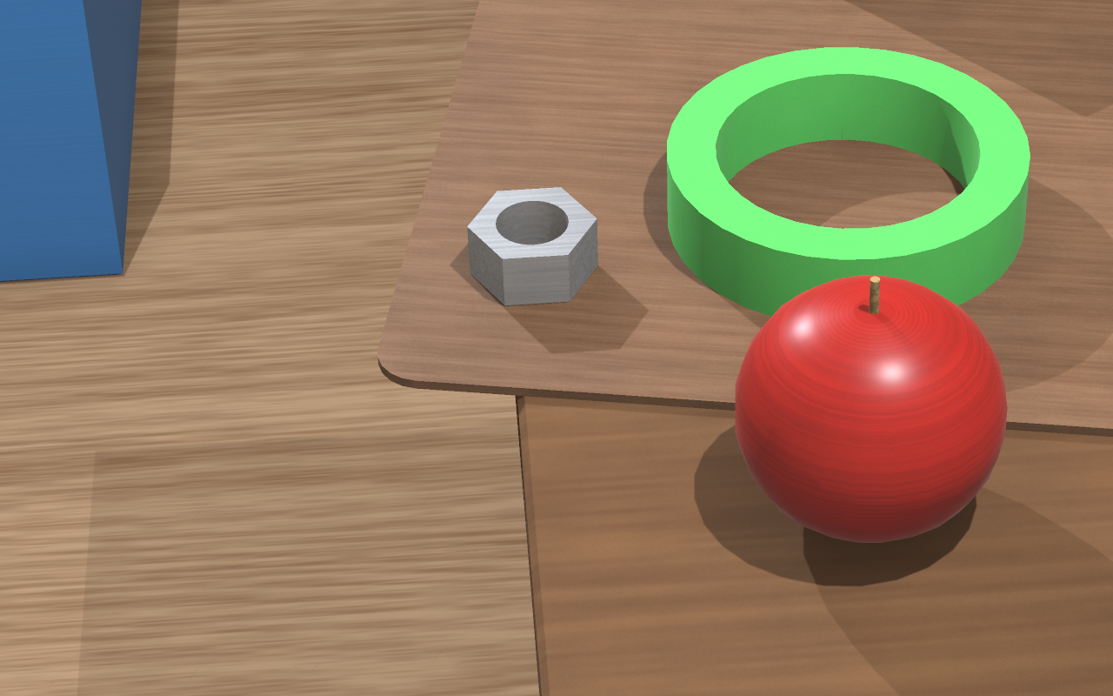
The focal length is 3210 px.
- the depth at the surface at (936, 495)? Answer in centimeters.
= 80.2
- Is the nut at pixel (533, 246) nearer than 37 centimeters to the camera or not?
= Nope
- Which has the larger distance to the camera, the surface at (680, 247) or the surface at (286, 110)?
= surface at (286, 110)
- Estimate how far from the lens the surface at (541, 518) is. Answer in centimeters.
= 84.5
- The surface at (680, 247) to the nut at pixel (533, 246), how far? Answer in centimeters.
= 4.7
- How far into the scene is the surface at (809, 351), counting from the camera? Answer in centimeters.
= 80.1
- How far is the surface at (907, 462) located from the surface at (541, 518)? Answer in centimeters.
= 10.6
